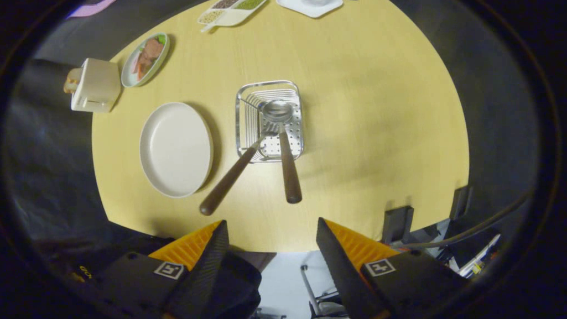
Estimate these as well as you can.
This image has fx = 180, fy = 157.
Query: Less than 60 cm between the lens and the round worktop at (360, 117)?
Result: yes
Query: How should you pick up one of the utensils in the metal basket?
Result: Grip its handle and lift gently
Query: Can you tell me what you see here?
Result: I see a light wooden table with a metal basket holding dark-handled utensils, an empty white plate, a dish of food and a few other items, with my two gripper fingers at the bottom edge.
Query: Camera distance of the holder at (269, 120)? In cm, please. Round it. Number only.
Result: 28
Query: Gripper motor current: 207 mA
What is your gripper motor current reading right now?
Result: 207 mA
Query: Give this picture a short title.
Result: Tabletop with utensils and dishes
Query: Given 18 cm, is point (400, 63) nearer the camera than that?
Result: no
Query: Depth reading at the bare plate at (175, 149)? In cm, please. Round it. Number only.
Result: 33
